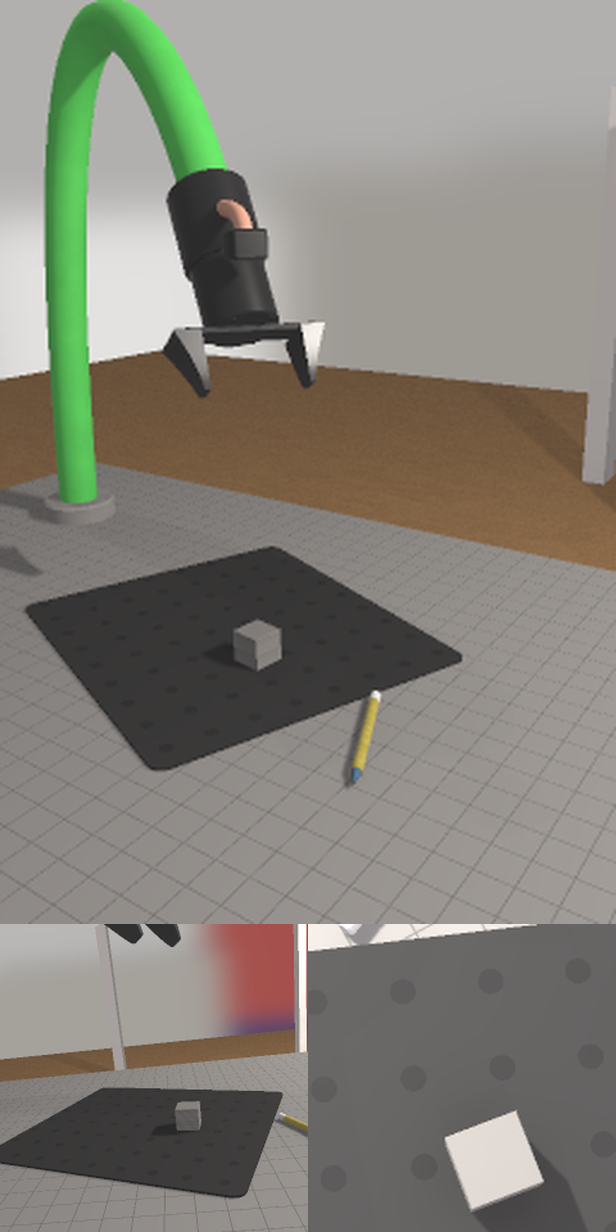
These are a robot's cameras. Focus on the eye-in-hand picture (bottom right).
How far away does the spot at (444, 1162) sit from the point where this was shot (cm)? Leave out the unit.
33.2
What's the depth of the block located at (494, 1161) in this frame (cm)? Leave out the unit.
30.3
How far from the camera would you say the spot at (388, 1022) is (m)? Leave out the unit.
0.343
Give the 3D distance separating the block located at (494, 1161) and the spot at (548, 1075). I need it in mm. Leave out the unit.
53
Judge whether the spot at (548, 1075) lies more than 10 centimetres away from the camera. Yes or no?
Yes.
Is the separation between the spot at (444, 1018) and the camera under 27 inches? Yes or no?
Yes.
